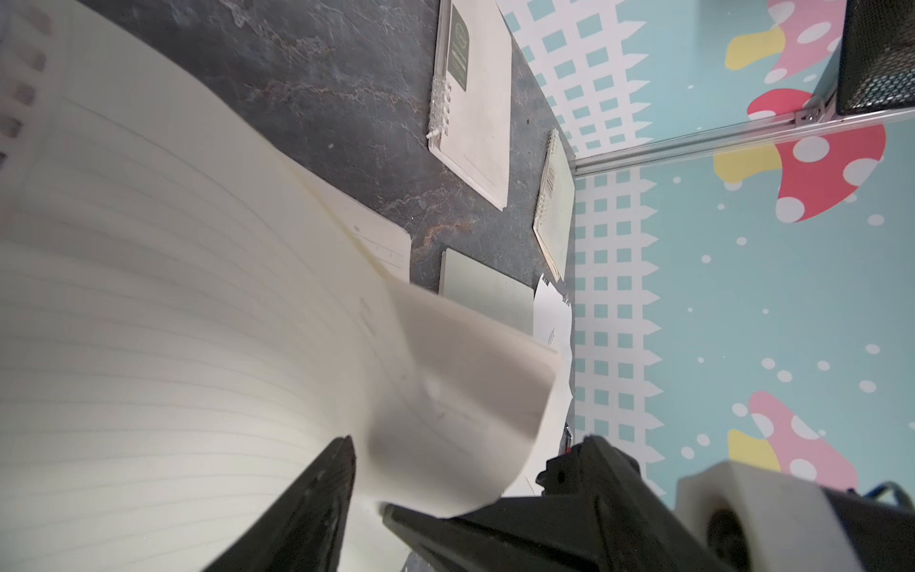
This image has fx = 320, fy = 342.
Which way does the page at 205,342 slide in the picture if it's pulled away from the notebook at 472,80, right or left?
left
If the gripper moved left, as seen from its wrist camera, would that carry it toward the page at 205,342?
yes
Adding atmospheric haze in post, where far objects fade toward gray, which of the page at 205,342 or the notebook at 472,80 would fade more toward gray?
the notebook
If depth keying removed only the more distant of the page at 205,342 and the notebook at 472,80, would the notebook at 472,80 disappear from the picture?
yes
